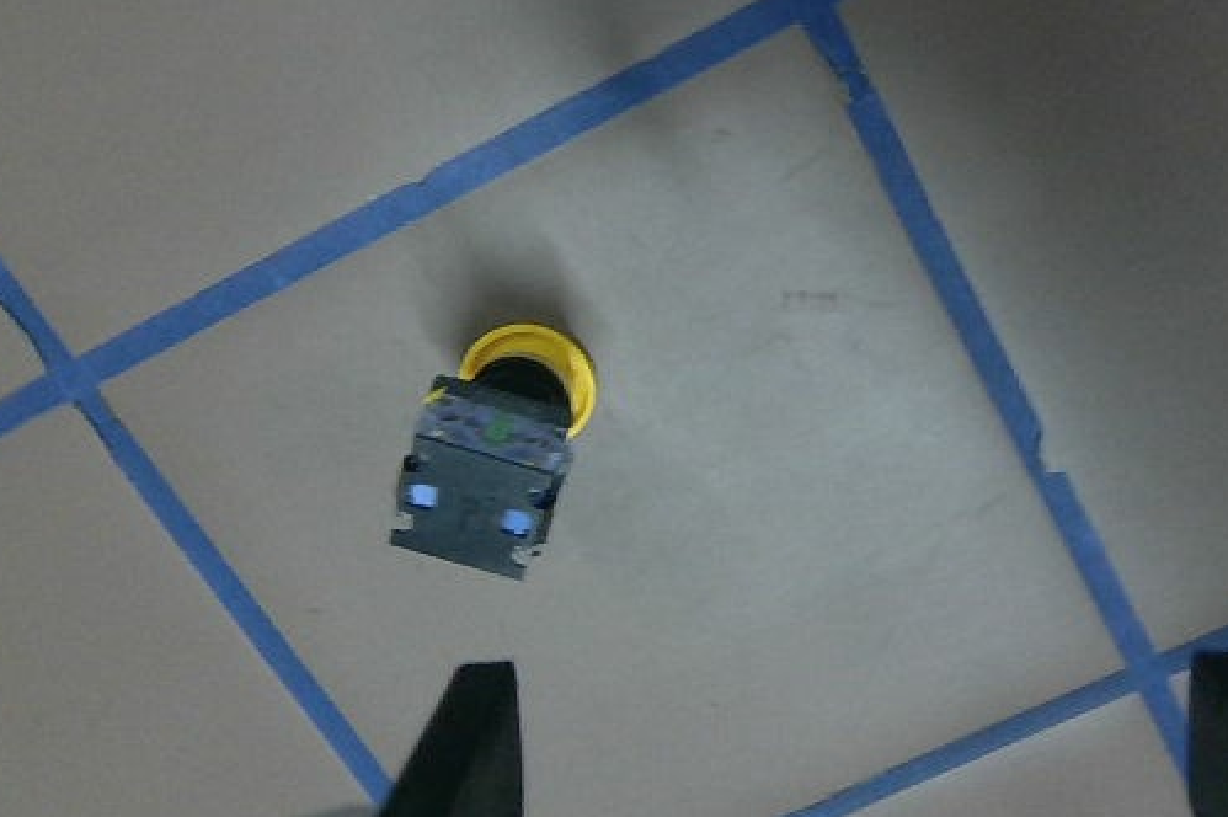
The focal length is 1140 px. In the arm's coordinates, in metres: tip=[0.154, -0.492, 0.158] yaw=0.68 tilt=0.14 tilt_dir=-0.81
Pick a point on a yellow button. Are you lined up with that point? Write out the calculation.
Yellow button: pixel (493, 454)
Where the gripper would land: (796, 319)
Offset right in the picture: about -0.072 m
Offset up in the picture: about -0.008 m
Picture right, in the arm's axes = (cos(yaw), sin(yaw)) = (cos(0.68), sin(0.68)) = (0.778, 0.629)
Picture up, in the arm's axes = (-sin(yaw), cos(yaw)) = (-0.629, 0.778)
Move = offset right * picture right + offset up * picture up = -0.072 * (0.778, 0.629) + (-0.008) * (-0.629, 0.778) = (-0.051, -0.052) m
New position = tip + move = (0.154, -0.492) + (-0.051, -0.052) = (0.103, -0.544) m
Length of the move = sqrt((-0.051)^2 + (-0.052)^2) = 0.073 m
Lined up (within 0.02 m)? 0.073 >= 0.02, so no
